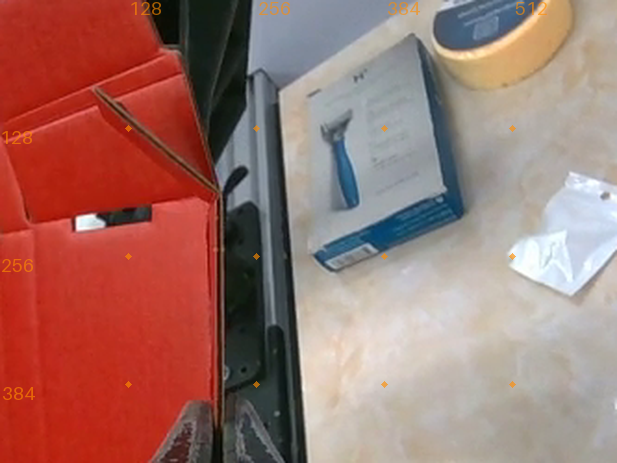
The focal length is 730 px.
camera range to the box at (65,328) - 7.0 inches.
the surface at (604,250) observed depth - 17.9 inches.
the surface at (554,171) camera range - 20.3 inches.
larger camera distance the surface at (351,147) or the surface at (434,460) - The surface at (351,147).
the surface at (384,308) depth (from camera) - 21.0 inches.
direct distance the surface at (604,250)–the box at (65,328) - 14.4 inches.
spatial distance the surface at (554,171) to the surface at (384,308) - 5.8 inches.
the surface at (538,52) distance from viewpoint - 22.5 inches.
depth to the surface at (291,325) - 22.9 inches.
